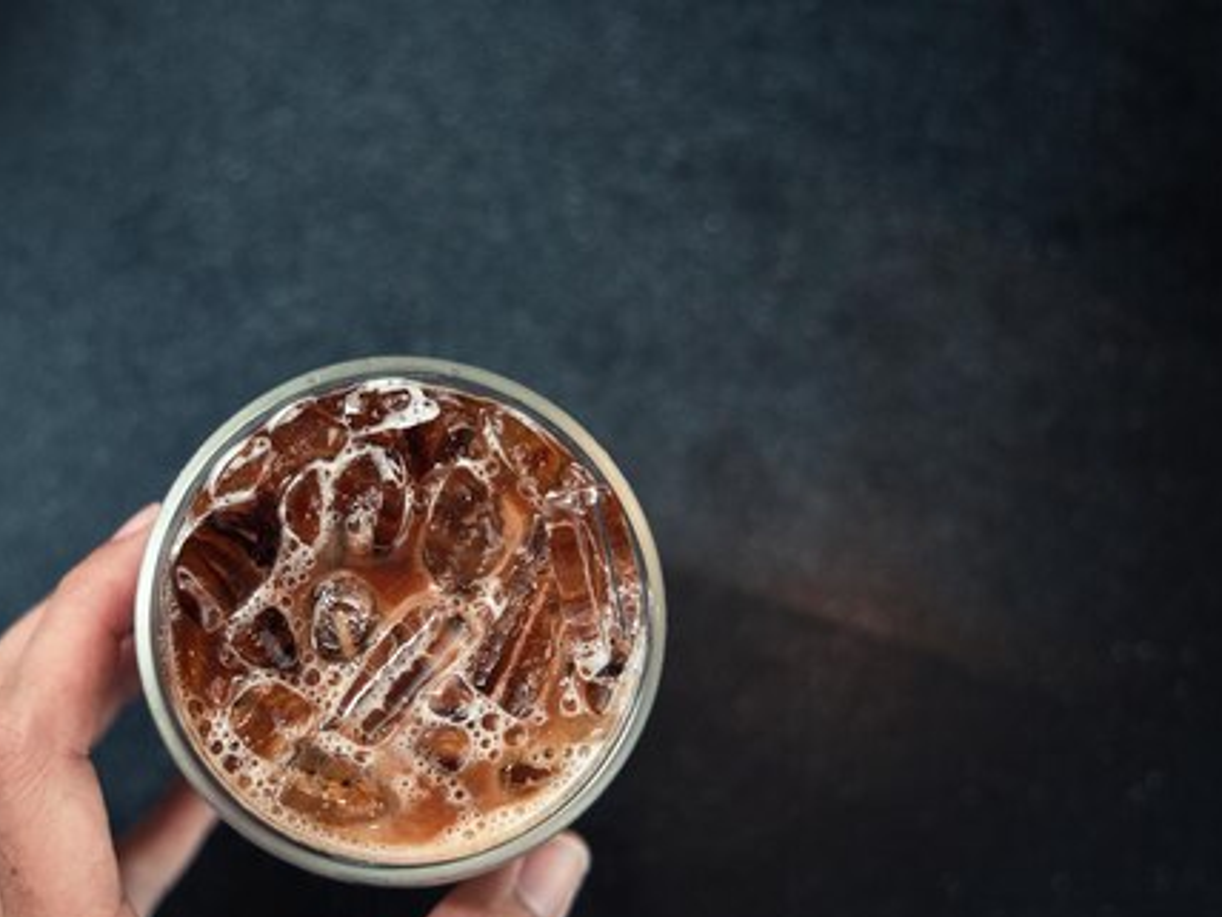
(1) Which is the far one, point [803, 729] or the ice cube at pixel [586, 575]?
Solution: Point [803, 729]
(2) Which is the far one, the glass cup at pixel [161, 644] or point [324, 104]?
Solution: Point [324, 104]
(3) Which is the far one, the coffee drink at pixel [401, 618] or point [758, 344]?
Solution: Point [758, 344]
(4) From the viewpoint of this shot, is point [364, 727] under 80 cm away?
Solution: Yes
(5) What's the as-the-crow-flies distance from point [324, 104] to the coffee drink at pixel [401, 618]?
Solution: 14.2 cm
